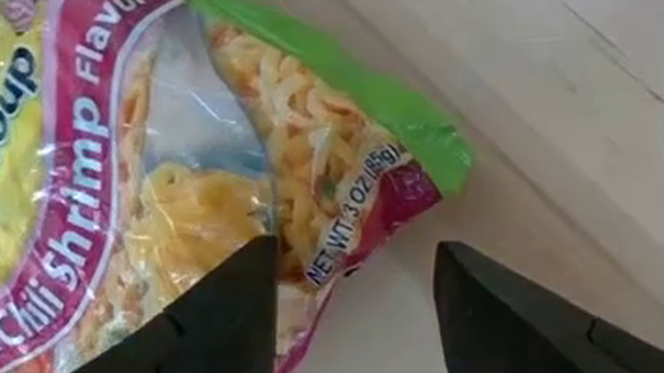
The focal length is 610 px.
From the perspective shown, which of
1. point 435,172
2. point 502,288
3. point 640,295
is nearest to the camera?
point 502,288

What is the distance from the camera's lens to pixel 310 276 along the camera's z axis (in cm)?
10.6

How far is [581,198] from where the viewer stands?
132mm

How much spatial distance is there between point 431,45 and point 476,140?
2.4cm

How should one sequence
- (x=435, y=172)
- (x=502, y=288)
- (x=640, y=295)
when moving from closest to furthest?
(x=502, y=288) < (x=435, y=172) < (x=640, y=295)

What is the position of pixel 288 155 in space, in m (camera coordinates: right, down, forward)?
(-0.008, -0.005, 0.102)

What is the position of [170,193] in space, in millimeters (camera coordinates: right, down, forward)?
(-29, 1, 106)

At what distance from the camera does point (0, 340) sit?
0.419 ft

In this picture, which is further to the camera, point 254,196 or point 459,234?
point 459,234

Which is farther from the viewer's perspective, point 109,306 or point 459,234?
point 459,234

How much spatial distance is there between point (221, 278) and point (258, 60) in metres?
0.038

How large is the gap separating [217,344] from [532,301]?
42mm

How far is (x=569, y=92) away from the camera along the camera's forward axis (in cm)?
13.0

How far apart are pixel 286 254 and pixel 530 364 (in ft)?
0.152

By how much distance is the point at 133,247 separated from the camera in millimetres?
111

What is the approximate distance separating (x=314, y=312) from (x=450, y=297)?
2.6 cm

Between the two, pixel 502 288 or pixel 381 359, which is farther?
pixel 381 359

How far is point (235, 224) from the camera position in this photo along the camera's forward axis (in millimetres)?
105

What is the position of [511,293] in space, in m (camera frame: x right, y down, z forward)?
(0.024, 0.014, 0.083)

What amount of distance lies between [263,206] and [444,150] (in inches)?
1.32

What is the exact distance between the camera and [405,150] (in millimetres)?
104

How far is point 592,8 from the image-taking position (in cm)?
12.7

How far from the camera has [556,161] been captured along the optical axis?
0.133 meters
